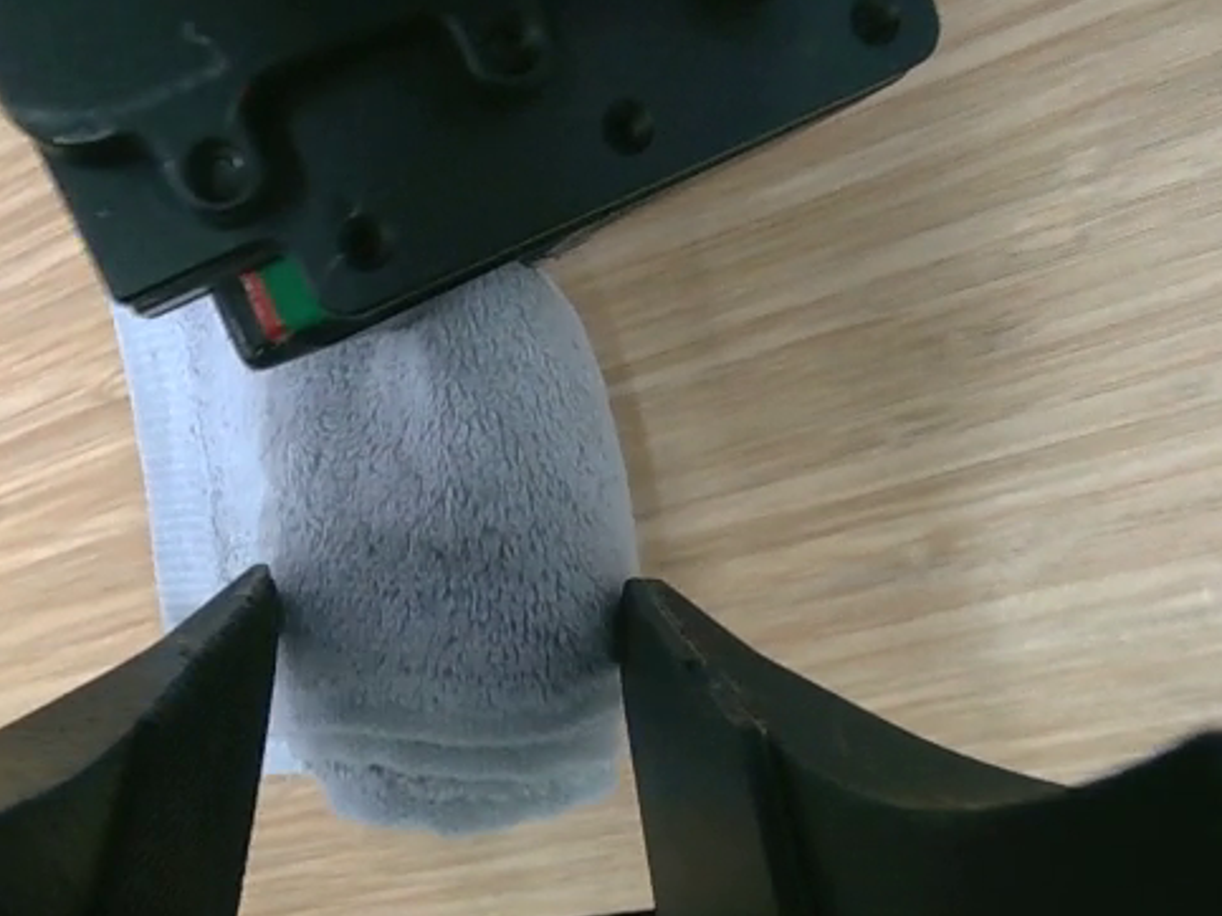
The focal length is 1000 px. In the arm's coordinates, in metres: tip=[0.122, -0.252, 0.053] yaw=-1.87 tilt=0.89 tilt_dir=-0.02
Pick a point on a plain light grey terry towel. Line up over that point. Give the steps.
Plain light grey terry towel: at (423, 482)
Where the gripper would land: (458, 608)
Offset right in the picture ≈ -0.003 m
Offset up in the picture ≈ 0.019 m
Picture right, in the arm's axes = (cos(yaw), sin(yaw)) = (cos(-1.87), sin(-1.87)) = (-0.295, -0.956)
Picture up, in the arm's axes = (-sin(yaw), cos(yaw)) = (0.956, -0.295)
Move = offset right × picture right + offset up × picture up = -0.003 × (-0.295, -0.956) + 0.019 × (0.956, -0.295) = (0.019, -0.003) m
Goal = tip + move = (0.122, -0.252) + (0.019, -0.003) = (0.141, -0.255) m
Distance to move = √(0.019² + (-0.003)²) = 0.019 m
Lined up before moving (within 0.02 m)? 0.019 < 0.02, so yes
